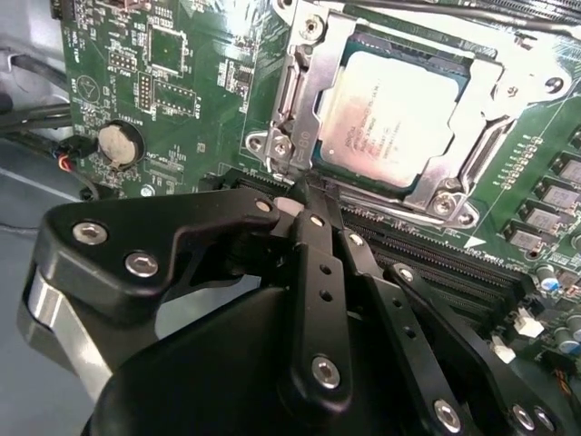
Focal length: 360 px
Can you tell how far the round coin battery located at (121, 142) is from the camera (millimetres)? 169 mm
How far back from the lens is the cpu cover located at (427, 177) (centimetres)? 13.7 cm
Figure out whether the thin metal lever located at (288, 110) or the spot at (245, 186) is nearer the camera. the thin metal lever located at (288, 110)
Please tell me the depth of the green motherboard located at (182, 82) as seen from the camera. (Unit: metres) 0.152 m
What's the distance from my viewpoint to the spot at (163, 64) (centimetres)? 15.0 cm
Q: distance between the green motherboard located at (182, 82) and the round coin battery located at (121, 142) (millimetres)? 44 mm
